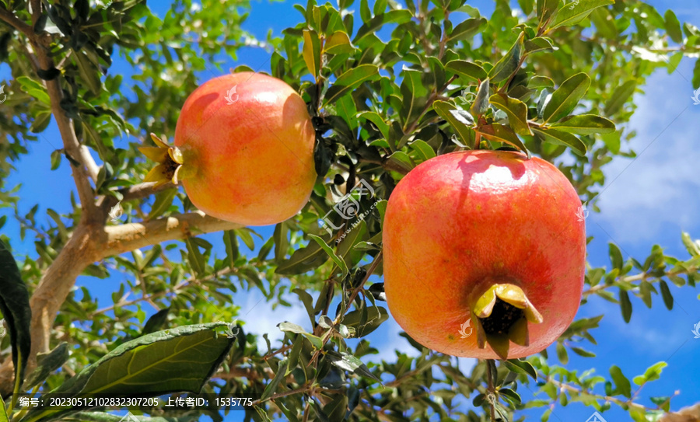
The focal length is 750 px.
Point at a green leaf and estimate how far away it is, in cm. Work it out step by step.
Pixel: (585, 124)
Opposite edges: (551, 124), (614, 125)
Span in the image = √((614 - 551)² + (125 - 124)²) = 63 px
Physical span ≈ 3.1 cm
Depth = focal length · physical span / span in the image = 750 · 3.1 / 63 = 36.9 cm
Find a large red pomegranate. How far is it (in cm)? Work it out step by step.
Pixel: (484, 254)
Opposite edges: (477, 151), (492, 358)
Span in the image = √((492 - 477)² + (358 - 151)²) = 208 px
Physical span ≈ 9.4 cm
Depth = focal length · physical span / span in the image = 750 · 9.4 / 208 = 33.9 cm
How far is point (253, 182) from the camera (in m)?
0.43
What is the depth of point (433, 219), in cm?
33.9
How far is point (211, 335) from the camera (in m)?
0.34
